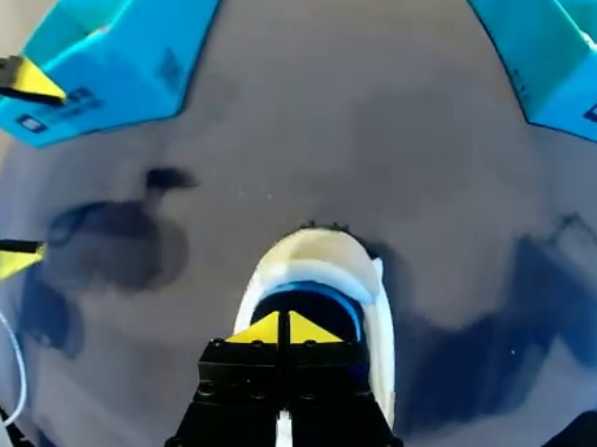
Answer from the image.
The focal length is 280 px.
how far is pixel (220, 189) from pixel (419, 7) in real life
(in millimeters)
366 mm.

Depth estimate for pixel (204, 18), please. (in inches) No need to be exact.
11 in.

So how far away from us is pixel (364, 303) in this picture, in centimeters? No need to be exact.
11 cm.

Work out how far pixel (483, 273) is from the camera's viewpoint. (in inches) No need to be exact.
8 in.

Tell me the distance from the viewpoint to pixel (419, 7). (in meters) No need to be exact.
0.27 m.

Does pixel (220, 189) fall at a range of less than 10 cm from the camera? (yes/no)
No.

